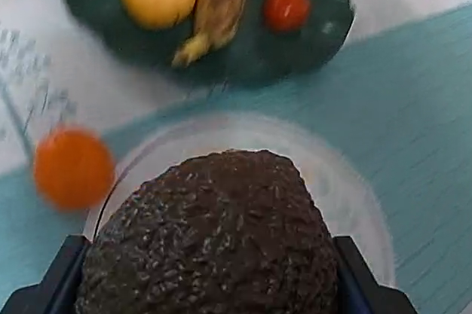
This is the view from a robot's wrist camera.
**How wide should I open the fingers to get around the orange at pixel (73, 163)?
[A] 42.5 centimeters
[B] 4.5 centimeters
[C] 20.1 centimeters
[D] 9.5 centimeters**
[B] 4.5 centimeters

**Quick one: depth of the avocado at pixel (206, 300)?
[A] 13.0 centimeters
[B] 7.8 centimeters
[C] 2.8 centimeters
[D] 4.6 centimeters**
[B] 7.8 centimeters

